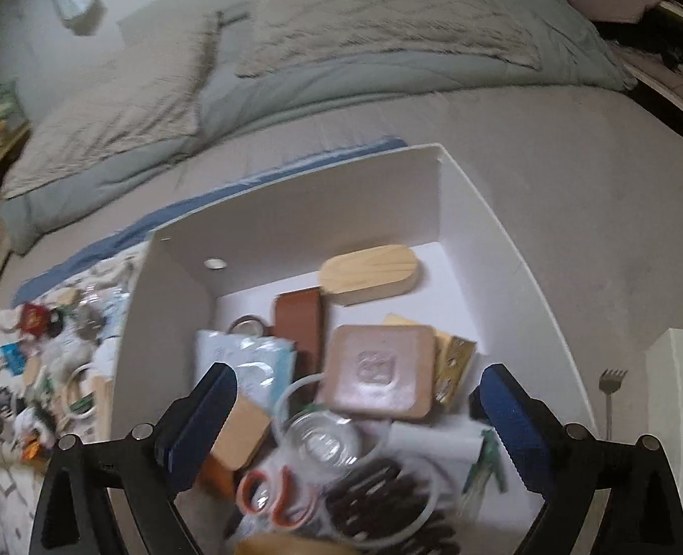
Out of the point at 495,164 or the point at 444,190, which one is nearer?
the point at 444,190

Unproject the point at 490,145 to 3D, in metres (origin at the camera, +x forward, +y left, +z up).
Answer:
(0.385, -0.217, 0.195)

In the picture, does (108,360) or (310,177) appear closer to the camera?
(310,177)

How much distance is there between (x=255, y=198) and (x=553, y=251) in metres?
0.295

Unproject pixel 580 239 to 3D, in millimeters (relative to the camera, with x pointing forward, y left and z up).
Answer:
(269, -268, 44)

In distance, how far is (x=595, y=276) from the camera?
24.1 cm

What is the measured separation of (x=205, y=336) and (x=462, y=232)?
0.720 ft

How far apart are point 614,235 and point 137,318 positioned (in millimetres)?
489

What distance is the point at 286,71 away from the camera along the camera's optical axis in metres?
0.498

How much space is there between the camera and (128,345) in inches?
6.78

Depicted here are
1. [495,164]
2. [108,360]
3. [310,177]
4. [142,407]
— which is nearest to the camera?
[142,407]

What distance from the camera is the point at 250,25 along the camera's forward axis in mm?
580

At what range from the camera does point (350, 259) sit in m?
0.271

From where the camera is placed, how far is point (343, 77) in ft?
1.635

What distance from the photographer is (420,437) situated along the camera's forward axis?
17.0 centimetres

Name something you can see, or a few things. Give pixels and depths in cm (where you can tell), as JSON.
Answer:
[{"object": "cloth", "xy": [3, 481]}, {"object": "wooden case", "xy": [369, 273], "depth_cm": 26.1}, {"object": "bed", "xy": [581, 197], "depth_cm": 30.0}, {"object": "white box", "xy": [307, 217], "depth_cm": 24.9}]

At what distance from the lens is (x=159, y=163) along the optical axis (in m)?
0.537

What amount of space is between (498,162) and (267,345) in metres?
0.366
